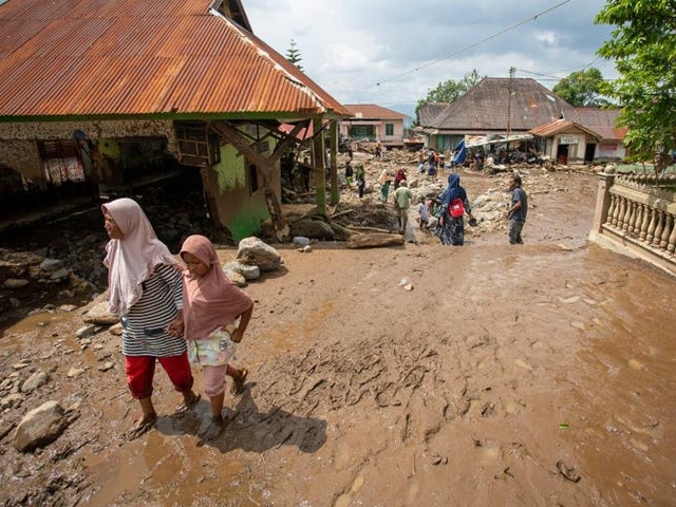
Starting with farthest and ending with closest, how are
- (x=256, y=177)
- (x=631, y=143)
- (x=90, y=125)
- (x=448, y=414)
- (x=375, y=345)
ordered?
(x=256, y=177), (x=90, y=125), (x=631, y=143), (x=375, y=345), (x=448, y=414)

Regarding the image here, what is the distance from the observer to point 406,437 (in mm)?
2839

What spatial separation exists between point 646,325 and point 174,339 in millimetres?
4608

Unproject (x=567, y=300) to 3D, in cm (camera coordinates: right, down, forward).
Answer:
(278, 57, 467)

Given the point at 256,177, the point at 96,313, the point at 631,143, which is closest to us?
the point at 96,313

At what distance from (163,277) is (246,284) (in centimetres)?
280

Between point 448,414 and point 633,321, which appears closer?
point 448,414

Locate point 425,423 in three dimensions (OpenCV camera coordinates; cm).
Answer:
(65, 125, 294)

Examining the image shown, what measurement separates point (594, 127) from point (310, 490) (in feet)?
122

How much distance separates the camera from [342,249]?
7524mm

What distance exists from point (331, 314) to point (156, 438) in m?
2.18

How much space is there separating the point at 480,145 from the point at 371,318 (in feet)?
90.5

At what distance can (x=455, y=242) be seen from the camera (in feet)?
26.2

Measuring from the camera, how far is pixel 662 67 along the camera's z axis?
532cm

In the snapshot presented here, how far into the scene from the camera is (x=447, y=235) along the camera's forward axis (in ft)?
26.5

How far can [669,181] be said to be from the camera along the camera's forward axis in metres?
7.31

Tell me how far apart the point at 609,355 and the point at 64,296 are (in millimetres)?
7381

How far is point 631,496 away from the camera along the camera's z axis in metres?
2.26

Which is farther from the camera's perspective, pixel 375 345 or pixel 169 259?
pixel 375 345

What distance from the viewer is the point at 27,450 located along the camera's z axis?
10.2ft

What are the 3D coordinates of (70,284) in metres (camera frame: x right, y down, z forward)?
(-4.29, 0.50, 6.87)

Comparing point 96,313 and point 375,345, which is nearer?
point 375,345

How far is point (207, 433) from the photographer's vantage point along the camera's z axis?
308 centimetres
